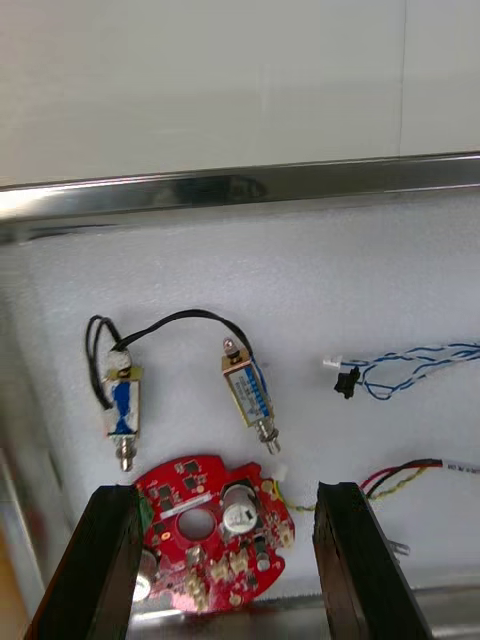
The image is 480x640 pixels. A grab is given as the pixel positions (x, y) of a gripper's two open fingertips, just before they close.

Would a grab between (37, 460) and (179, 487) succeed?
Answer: No

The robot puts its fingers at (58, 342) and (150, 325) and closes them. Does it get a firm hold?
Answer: No

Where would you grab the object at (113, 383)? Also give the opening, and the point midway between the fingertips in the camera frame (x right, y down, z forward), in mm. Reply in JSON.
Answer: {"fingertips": [[80, 415], [166, 401]], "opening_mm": 40, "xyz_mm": [-49, 45, 180]}

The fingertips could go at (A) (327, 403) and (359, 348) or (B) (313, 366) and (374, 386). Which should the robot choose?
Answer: B

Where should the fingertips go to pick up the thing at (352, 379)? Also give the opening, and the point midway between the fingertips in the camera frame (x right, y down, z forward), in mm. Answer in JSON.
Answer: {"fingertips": [[316, 362], [368, 390]], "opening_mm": 31, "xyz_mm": [54, 31, 186]}

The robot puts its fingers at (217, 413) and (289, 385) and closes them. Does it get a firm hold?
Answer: Yes

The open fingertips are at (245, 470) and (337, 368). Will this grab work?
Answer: No

